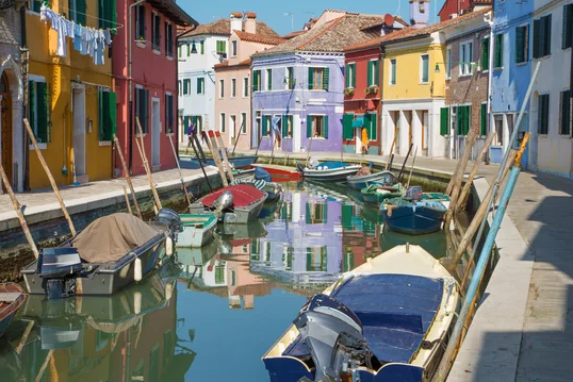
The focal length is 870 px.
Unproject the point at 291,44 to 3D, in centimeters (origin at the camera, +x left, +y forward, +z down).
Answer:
(-26, 4789, -811)

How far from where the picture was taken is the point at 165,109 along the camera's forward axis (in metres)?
29.5

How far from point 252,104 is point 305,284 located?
37.2 meters

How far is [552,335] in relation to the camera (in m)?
7.24

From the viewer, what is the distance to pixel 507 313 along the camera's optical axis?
26.0 ft

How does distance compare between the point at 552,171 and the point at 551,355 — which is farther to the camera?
the point at 552,171

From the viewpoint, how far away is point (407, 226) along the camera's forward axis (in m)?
19.8

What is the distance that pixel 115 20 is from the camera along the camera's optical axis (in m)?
22.6

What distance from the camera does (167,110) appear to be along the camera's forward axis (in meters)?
30.0

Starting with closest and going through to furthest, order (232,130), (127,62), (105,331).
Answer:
(105,331) → (127,62) → (232,130)

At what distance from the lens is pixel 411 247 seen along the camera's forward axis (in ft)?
37.1

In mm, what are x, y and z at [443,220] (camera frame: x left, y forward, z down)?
(-3640, 20097, 691)

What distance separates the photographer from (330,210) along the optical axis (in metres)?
26.0

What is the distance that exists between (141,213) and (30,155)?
2547 mm

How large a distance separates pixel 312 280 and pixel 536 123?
16.1 m

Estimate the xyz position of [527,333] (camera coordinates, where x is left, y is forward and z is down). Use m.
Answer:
(-2.03, 7.31, 1.20)

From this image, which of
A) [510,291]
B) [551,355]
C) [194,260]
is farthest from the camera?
[194,260]

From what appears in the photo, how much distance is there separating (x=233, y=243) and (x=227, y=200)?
1.80m

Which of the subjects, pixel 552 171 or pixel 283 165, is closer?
pixel 552 171

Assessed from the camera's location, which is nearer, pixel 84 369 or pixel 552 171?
pixel 84 369

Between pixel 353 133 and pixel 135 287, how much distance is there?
3219cm

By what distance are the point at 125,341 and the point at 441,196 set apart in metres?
12.5

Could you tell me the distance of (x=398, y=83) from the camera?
4047 cm
